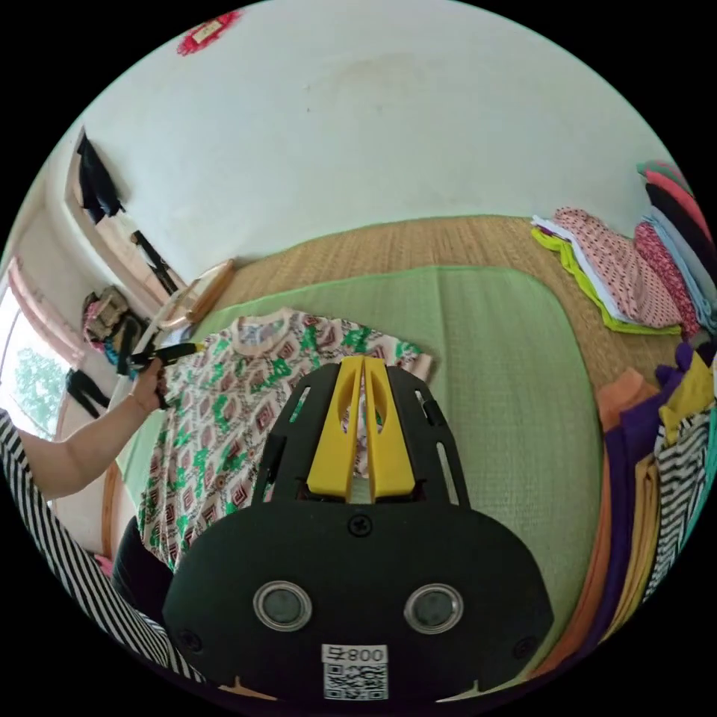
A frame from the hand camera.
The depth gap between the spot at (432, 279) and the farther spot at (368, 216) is 193 mm.
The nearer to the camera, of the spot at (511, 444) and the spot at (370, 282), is the spot at (511, 444).
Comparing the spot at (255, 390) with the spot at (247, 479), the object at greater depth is the spot at (255, 390).
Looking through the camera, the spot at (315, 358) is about 353 mm away.
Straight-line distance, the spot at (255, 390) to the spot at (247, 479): 163 mm.
